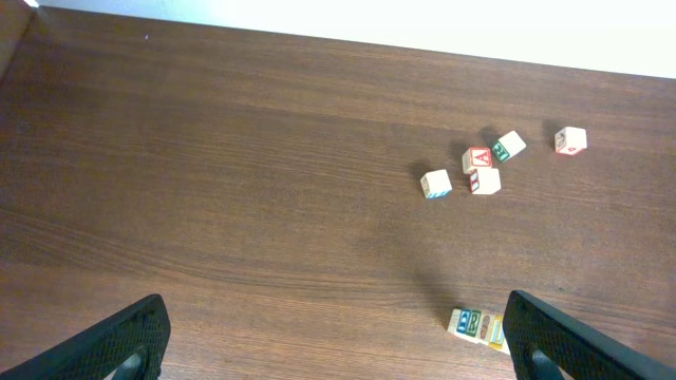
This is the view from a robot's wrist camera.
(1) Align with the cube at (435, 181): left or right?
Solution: Right
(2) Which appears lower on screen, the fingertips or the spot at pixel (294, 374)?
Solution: The spot at pixel (294, 374)
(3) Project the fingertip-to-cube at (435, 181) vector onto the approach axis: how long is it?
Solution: 36.8 cm
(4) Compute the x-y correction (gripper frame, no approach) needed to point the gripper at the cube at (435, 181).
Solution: Right 13.6 cm, down 12.8 cm
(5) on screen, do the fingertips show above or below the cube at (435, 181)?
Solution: Below
